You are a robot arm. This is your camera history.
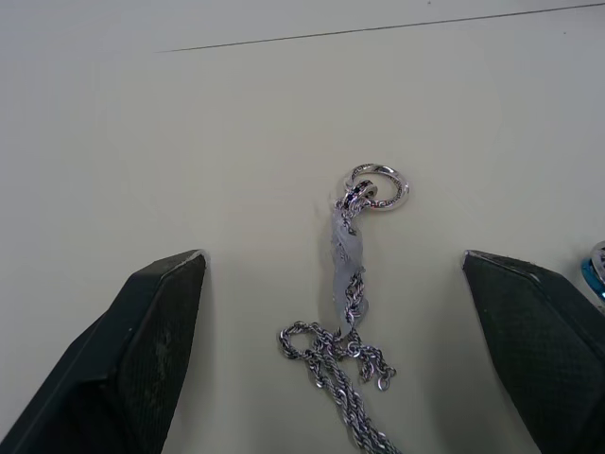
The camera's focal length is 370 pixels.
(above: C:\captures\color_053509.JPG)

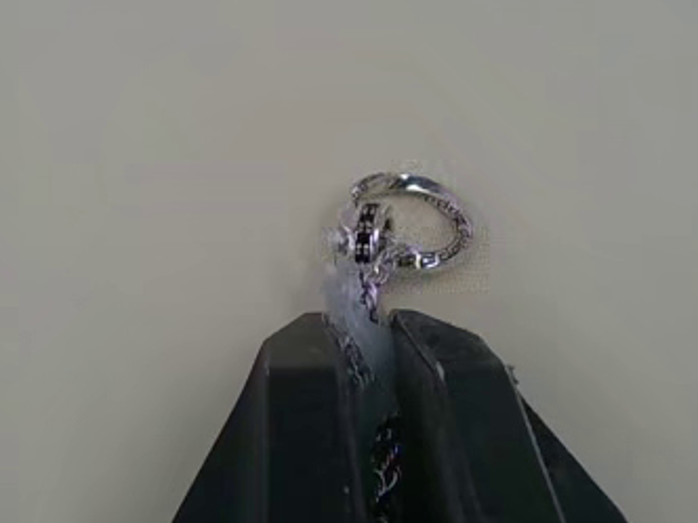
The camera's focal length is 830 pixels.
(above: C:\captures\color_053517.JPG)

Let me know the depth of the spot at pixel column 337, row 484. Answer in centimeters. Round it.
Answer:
7
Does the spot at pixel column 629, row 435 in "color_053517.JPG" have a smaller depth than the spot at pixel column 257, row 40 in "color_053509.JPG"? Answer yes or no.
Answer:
yes
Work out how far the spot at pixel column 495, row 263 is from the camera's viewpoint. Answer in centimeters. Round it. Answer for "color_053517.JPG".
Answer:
12
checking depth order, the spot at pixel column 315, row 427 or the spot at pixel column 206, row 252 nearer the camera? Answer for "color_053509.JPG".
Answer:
spot at pixel column 315, row 427
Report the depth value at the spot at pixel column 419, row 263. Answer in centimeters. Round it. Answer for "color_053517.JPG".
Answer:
11
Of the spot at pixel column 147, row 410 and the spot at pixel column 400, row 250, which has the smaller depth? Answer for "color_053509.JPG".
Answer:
spot at pixel column 147, row 410
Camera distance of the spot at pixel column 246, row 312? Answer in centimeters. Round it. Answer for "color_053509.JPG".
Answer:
10
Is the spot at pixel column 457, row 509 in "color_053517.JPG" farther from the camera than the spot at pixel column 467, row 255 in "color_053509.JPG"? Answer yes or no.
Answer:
no
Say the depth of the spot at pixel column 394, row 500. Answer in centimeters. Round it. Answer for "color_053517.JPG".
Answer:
8
